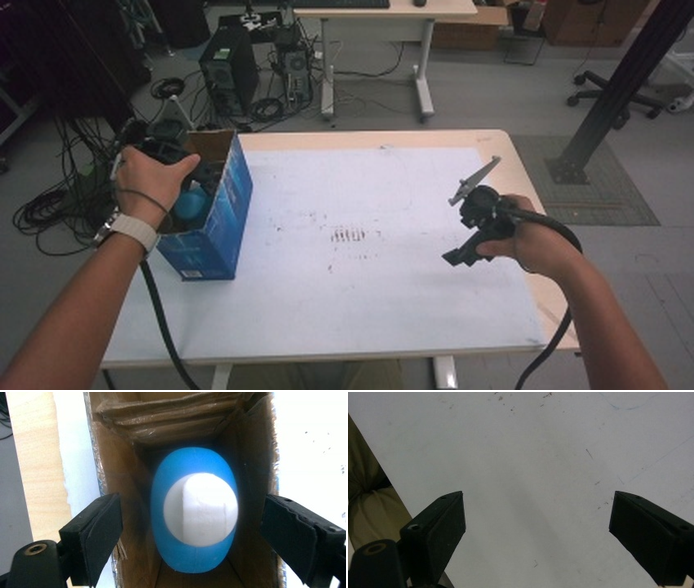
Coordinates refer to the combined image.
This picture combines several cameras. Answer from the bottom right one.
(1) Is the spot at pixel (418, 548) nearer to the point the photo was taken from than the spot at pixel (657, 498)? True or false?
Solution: True
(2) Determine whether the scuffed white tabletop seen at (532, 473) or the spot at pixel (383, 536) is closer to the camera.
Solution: The scuffed white tabletop seen at (532, 473)
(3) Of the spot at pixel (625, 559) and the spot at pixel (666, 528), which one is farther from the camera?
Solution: The spot at pixel (625, 559)
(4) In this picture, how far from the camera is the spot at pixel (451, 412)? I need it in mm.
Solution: Around 240 mm
